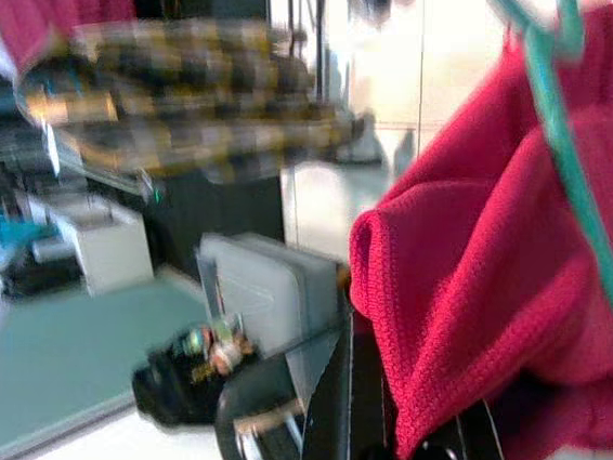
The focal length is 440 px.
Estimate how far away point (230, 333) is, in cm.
134.4
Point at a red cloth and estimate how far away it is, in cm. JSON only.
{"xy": [478, 289], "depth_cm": 6.7}
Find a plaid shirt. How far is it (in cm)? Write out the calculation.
Position in the image: (157, 97)
Edges: (17, 91), (332, 106)
Span in the image = sqrt((332 - 17)^2 + (106 - 91)^2) = 315 px
Real span: about 71.9 cm
Depth = focal length * real span / span in the image = 440 * 71.9 / 315 = 100.4 cm
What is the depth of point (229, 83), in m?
1.151
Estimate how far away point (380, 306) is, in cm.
6.9
